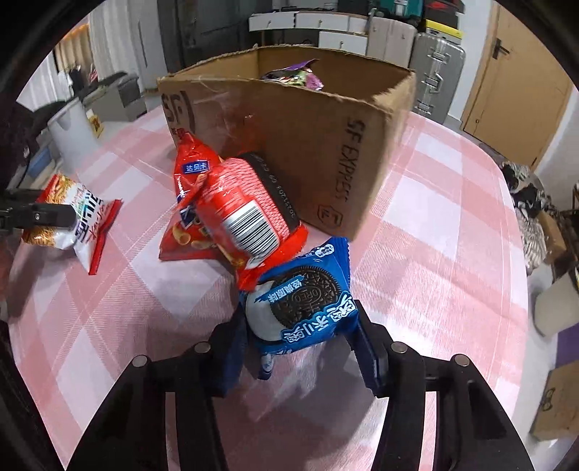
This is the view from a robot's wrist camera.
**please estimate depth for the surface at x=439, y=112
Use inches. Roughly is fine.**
44

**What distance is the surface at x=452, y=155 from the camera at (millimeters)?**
244

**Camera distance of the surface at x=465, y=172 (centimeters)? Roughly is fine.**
22

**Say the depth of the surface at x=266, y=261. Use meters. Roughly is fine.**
0.12

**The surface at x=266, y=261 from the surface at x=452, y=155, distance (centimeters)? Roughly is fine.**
31

